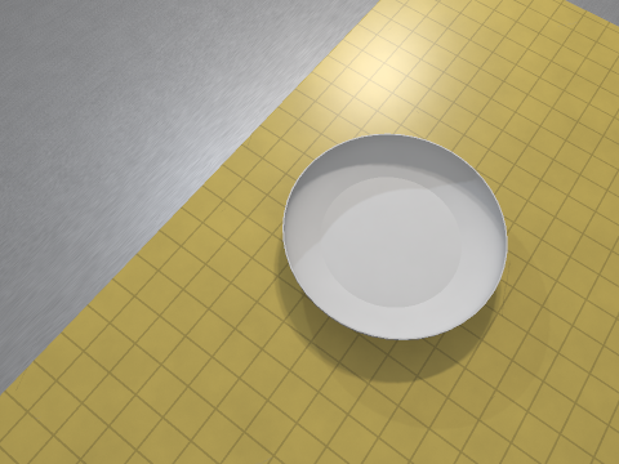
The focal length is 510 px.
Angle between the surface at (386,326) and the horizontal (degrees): 28°
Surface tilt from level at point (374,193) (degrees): 0°
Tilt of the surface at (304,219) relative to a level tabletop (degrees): 23°
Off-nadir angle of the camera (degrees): 24°
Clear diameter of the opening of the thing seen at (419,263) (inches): 9.1 in
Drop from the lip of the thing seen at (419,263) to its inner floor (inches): 1.2 in
